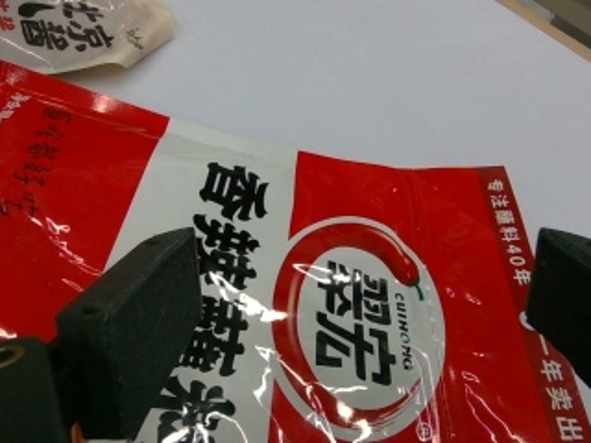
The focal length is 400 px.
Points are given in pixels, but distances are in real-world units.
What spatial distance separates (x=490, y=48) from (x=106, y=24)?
0.260 meters

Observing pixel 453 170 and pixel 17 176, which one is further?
pixel 453 170

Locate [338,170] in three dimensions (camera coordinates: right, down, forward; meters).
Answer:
(0.020, -0.024, 0.186)

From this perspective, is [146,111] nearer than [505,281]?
No

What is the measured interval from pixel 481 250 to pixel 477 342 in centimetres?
4.1

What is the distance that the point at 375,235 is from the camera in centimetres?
16.6

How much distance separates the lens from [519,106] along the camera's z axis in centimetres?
25.9

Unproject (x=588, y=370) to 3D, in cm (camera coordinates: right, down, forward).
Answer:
(5.9, 3.0, 7.6)

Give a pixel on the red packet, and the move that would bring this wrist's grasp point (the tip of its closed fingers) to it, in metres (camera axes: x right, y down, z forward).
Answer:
(346,314), offset (0.000, 0.027, 0.032)

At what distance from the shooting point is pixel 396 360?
13.4cm

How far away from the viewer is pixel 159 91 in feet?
0.634

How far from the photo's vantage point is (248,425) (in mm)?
117

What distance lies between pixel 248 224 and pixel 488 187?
0.366 ft

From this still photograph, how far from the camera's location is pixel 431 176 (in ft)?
0.615

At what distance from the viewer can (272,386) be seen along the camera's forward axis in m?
0.125

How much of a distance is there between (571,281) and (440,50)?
0.241 metres

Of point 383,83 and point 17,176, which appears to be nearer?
point 17,176

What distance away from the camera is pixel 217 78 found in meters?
0.207
